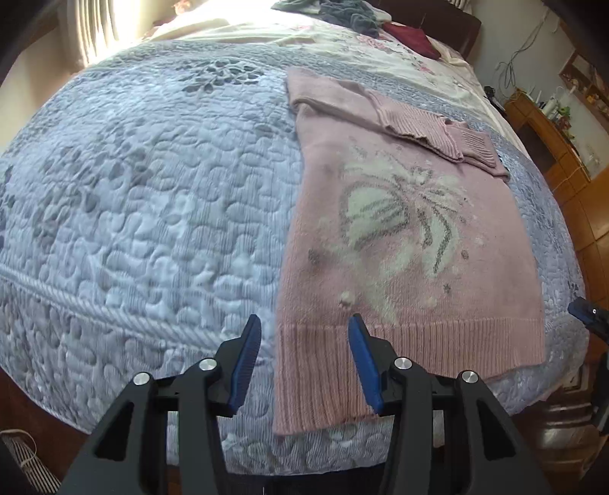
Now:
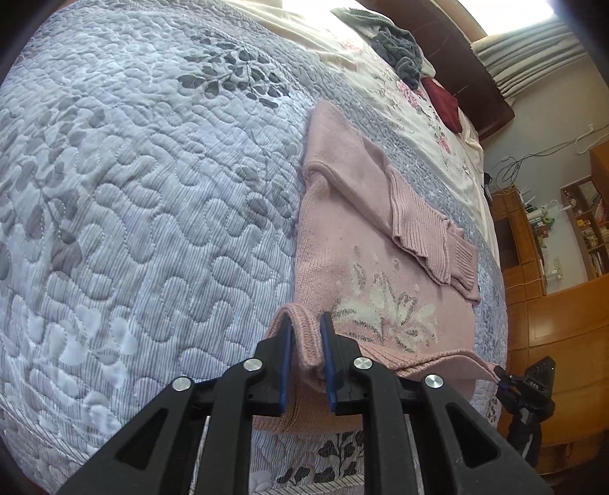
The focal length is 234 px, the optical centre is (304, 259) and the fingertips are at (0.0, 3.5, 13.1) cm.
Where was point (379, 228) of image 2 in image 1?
[372, 128]
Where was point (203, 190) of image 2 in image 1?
[223, 128]
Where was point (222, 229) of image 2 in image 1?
[242, 141]
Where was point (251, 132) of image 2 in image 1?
[245, 100]
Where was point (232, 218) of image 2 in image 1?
[247, 135]
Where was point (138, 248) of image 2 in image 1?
[190, 160]
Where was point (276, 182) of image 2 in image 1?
[273, 116]
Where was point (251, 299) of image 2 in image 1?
[273, 171]
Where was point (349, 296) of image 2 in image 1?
[354, 161]
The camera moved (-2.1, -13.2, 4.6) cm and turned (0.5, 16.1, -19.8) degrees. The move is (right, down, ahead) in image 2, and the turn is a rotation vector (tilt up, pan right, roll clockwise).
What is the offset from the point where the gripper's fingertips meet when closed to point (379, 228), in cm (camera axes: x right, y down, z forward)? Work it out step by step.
Same point in image 1: (372, 128)
Lens distortion: too large to triangulate
Depth ≈ 30.2 cm
Right of the camera ≈ 10.1 cm
Down from the camera ≈ -4.1 cm
From the fingertips = (right, down, depth) − fingertips = (10.1, -4.1, 30.2) − (0.0, 3.5, 13.1) = (10.1, -7.6, 17.1) cm
Would closing now pinch that exact spot? no
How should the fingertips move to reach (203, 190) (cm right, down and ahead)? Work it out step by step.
Same point in image 1: (223, 128)
Lens distortion: too large to triangulate
Depth ≈ 15.9 cm
Right of the camera ≈ -7.6 cm
Down from the camera ≈ -5.1 cm
From the fingertips = (right, down, depth) − fingertips = (-7.6, -5.1, 15.9) − (0.0, 3.5, 13.1) = (-7.6, -8.6, 2.8) cm
Would closing now pinch that exact spot? no
